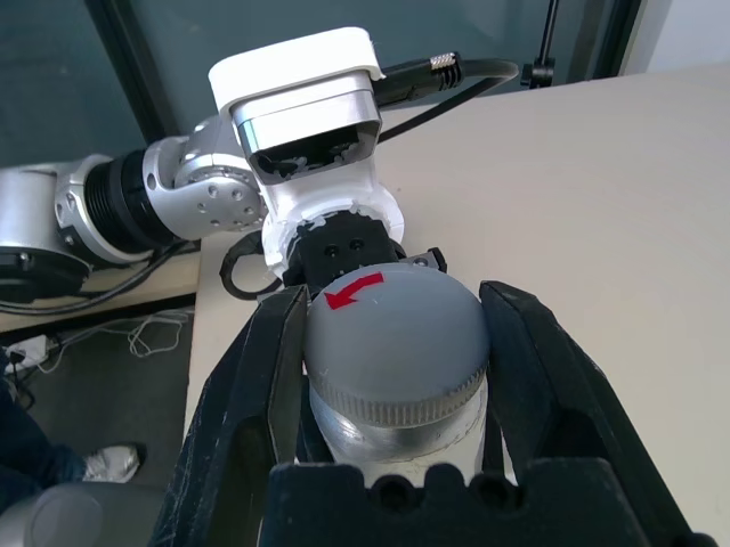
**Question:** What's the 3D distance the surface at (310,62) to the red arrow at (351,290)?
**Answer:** 0.084 m

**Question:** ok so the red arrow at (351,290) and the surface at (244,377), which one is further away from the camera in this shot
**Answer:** the red arrow at (351,290)

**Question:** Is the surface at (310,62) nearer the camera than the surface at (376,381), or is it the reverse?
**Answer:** the surface at (376,381)

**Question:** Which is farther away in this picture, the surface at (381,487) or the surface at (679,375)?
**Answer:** the surface at (679,375)

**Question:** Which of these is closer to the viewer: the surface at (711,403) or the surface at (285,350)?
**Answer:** the surface at (285,350)

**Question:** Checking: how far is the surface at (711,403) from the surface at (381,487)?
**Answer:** 0.363 m

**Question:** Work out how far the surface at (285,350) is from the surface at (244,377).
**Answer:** 0.012 m

